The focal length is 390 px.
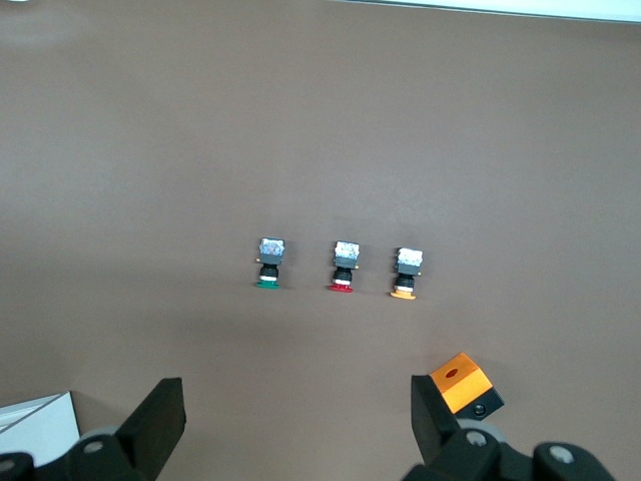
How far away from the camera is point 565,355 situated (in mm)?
614

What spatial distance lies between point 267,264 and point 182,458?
0.359m

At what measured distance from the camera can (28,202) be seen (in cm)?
63.0

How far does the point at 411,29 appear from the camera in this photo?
599 mm

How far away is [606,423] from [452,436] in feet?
2.288

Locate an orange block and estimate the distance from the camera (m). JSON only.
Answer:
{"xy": [463, 383], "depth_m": 0.544}

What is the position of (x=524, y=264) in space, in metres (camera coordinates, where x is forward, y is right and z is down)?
(0.611, 0.319, 0.035)

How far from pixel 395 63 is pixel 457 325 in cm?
42.4

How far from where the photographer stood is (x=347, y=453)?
2.071ft

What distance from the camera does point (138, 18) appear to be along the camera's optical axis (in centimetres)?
61.0

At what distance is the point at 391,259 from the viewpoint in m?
0.618

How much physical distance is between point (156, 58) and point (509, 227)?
0.621 m

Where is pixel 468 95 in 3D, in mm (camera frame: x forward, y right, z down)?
(602, 227, -229)

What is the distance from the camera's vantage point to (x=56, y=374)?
638 mm

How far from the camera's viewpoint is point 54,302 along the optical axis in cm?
63.4
